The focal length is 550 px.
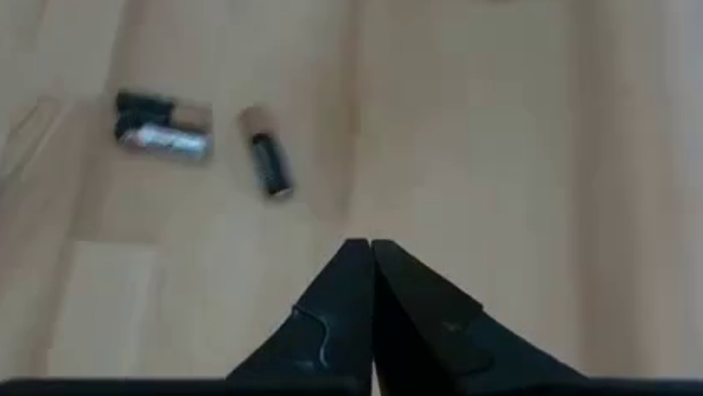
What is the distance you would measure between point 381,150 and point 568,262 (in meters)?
0.105

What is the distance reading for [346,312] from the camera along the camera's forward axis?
75 millimetres

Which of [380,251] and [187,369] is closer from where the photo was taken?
[380,251]

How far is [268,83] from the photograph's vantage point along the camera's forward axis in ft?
0.970

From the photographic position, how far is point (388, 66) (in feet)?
0.989

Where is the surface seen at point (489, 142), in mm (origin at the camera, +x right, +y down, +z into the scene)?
(71, -29, 291)

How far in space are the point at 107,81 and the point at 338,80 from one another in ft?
0.420

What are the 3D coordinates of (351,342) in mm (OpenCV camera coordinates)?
(0, 17, 67)

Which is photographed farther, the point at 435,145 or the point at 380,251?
the point at 435,145

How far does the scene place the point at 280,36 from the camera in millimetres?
304

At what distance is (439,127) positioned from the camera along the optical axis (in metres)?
0.292

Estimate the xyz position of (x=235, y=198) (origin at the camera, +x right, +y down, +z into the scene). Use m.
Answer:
(-0.059, 0.000, 0.276)

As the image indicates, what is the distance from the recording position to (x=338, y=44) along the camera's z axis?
304 mm

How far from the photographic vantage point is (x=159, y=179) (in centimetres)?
27.7

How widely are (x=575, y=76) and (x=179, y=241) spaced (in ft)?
0.746

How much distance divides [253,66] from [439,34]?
105 mm

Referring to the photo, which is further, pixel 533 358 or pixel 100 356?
pixel 100 356

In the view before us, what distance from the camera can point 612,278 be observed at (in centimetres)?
27.3

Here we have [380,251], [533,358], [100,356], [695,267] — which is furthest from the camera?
[695,267]

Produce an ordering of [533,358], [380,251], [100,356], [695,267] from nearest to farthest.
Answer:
[533,358] → [380,251] → [100,356] → [695,267]

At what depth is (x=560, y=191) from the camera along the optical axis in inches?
11.21

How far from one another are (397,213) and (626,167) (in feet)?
0.395

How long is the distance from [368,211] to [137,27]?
0.556ft
